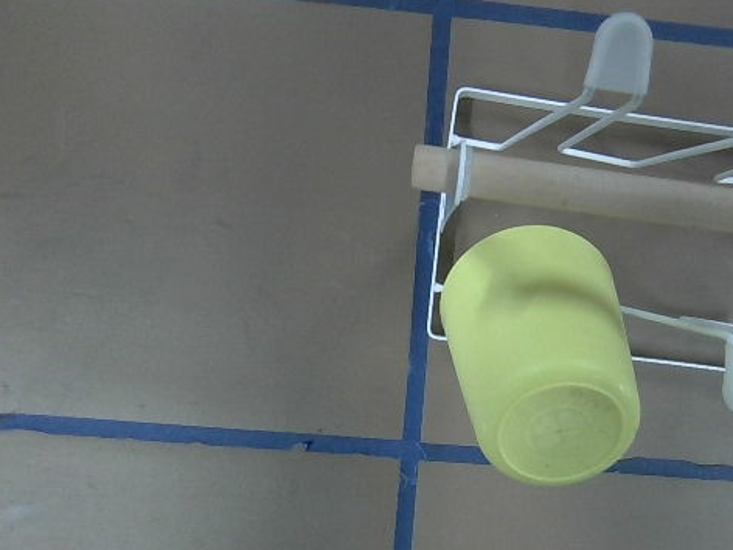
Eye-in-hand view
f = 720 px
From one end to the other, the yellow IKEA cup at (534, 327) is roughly 10.2 cm.
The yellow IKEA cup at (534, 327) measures 6.3 cm across.
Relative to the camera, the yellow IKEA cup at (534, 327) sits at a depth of 24.9 cm.
